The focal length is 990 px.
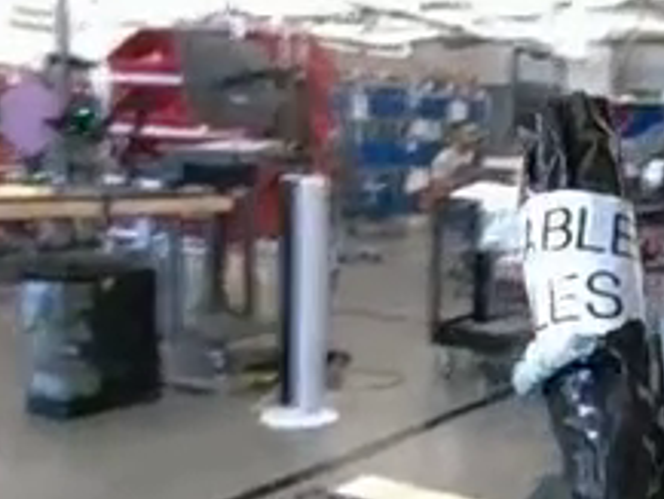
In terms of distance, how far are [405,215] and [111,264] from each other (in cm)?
173.1

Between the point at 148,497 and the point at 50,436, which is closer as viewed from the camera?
the point at 148,497

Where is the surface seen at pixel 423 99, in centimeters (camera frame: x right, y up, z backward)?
(45.9, 72.3, -492.3)

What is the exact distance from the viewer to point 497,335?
13.227 feet

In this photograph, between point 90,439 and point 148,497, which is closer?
point 148,497

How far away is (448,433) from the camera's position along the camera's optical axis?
337.5 cm

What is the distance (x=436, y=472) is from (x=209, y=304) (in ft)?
5.021

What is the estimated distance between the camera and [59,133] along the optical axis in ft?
12.430

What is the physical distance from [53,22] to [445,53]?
1.748 m

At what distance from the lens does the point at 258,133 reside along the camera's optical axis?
423.3cm

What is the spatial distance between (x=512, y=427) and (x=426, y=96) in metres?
2.005

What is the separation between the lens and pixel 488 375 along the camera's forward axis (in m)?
4.124

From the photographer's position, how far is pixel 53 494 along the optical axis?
2.901 meters

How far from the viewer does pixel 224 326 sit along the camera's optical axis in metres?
4.154

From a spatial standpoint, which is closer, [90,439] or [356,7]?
[90,439]

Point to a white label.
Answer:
(576,267)

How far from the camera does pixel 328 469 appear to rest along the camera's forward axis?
3.058 metres

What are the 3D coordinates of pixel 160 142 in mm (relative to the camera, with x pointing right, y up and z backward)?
(-626, 396, -4028)
